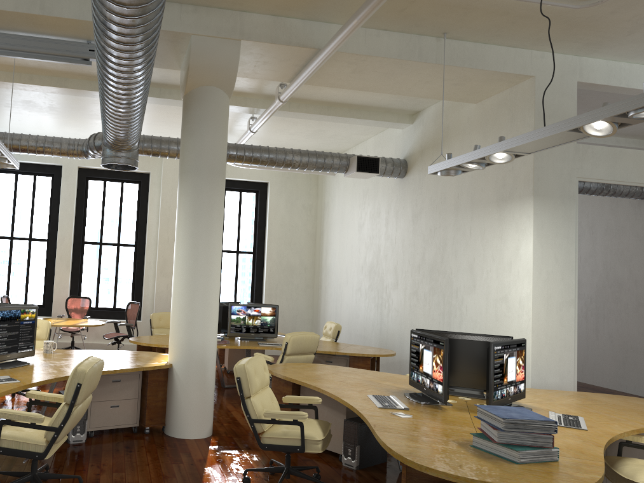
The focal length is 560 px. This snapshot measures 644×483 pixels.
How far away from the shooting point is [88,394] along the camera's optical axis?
3847 millimetres

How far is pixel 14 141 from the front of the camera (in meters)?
7.97

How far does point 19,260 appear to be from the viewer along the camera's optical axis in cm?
1618

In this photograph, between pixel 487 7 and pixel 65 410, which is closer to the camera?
pixel 65 410

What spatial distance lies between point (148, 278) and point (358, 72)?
718 centimetres

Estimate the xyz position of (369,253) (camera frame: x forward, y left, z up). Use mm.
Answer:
(10637, -836, -214)

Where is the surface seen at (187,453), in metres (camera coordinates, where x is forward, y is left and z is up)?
(5.18, 1.25, -2.00)

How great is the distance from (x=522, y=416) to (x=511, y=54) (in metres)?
4.70

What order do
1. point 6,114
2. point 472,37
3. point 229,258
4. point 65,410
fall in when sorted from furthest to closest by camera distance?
point 229,258
point 6,114
point 472,37
point 65,410

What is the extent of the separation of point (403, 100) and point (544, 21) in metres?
2.69

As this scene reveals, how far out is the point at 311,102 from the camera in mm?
8781

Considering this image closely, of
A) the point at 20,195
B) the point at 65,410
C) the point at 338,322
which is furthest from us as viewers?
the point at 20,195

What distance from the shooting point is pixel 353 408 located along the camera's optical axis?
4427mm

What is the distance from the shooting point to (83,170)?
11.7 m

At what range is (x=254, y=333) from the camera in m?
8.67

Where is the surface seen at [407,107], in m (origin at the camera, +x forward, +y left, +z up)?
(9.07, -1.28, 2.06)

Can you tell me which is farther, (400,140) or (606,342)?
(606,342)

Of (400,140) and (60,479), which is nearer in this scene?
(60,479)

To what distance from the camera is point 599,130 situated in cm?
453

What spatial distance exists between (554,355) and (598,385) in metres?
6.00

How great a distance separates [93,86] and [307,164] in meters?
3.45

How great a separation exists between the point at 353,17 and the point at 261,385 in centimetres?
334

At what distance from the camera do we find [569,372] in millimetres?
6906
